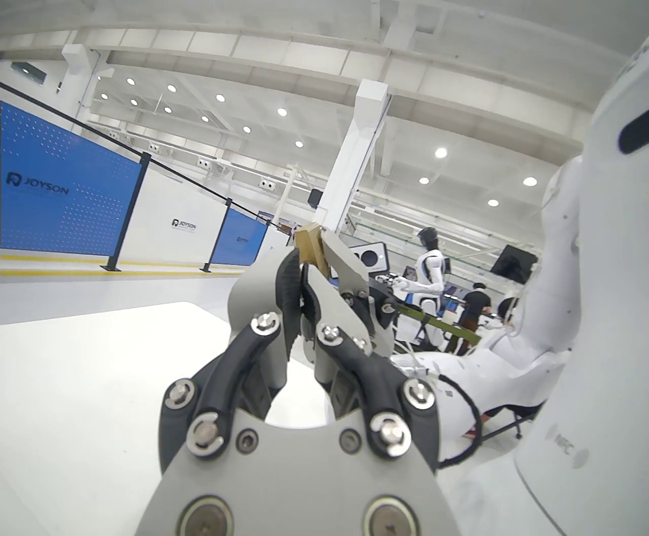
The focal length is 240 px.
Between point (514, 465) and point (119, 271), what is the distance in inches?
109.49

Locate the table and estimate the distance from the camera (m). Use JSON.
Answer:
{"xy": [100, 355], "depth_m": 0.405}

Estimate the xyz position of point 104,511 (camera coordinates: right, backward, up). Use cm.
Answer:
(-19.9, -20.7, -23.6)

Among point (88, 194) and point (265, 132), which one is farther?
point (265, 132)

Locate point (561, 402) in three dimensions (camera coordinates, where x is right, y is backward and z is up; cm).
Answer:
(19.5, -16.9, -10.1)

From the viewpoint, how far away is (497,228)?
644.9 cm

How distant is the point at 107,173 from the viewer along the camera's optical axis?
74.94 inches

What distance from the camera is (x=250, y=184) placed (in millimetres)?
7259

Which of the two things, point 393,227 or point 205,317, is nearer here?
point 205,317

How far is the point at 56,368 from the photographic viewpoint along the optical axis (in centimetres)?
33.6

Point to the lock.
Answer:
[309,242]

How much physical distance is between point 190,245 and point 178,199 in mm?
669

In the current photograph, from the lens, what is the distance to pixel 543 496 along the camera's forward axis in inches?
5.41

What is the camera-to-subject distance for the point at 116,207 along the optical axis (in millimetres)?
2081

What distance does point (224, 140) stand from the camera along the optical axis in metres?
7.24

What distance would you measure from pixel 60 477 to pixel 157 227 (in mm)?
2805

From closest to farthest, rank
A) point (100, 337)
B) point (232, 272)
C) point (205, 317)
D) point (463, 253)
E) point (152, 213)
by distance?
point (100, 337) < point (205, 317) < point (152, 213) < point (232, 272) < point (463, 253)

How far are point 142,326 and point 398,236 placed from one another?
23.270ft

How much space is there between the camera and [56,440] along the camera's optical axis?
24.6cm
